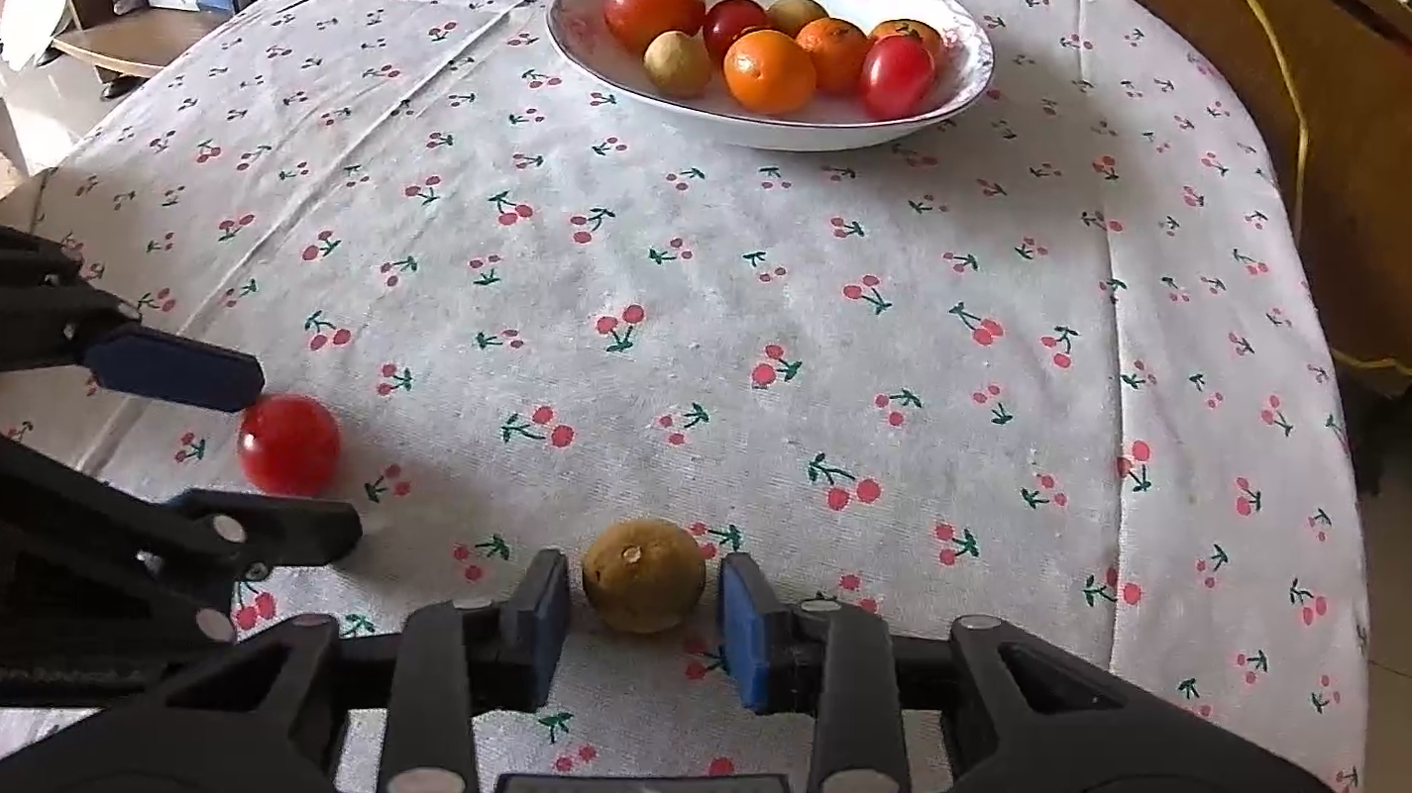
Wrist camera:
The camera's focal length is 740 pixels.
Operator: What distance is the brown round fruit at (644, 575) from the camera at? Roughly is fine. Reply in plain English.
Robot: I'd estimate 14 centimeters.
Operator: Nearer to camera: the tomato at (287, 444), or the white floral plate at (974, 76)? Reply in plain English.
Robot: The tomato is the nearer one.
